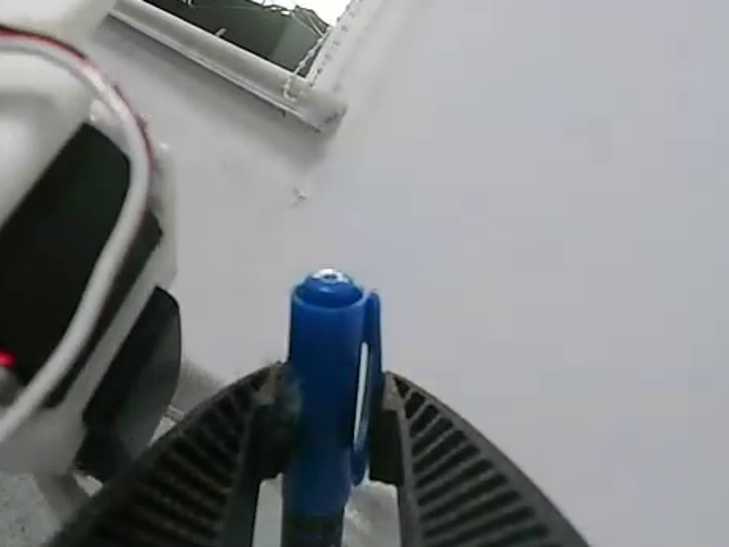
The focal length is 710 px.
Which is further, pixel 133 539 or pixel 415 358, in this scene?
pixel 415 358

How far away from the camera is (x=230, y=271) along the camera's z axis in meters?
0.610

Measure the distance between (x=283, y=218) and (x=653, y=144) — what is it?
0.290 meters

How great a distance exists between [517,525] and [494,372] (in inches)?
15.72

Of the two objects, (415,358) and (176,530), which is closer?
(176,530)

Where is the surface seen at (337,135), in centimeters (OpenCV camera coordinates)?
(-2.2, -11.6, 59.0)

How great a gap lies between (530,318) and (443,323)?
0.205 ft

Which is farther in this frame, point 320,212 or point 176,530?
point 320,212

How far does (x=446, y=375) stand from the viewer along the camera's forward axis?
1.637 ft

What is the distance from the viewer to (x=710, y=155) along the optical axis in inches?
17.16

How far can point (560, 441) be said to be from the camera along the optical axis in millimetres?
451

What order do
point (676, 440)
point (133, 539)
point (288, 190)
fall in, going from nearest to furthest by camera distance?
point (133, 539) → point (676, 440) → point (288, 190)

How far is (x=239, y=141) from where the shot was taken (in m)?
0.634

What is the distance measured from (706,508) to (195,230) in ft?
1.477

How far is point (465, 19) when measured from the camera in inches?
21.63

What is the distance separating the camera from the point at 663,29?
1.521ft

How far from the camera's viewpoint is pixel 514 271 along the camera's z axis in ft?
1.603

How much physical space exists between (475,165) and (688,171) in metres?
0.145

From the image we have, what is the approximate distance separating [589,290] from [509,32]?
0.206 metres

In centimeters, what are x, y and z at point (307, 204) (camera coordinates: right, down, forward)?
(-4.7, -5.6, 58.0)

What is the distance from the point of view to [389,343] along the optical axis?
526 mm

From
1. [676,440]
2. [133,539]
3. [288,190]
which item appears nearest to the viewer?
[133,539]

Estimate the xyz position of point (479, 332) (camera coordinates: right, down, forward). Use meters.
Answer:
(0.079, 0.041, 0.491)
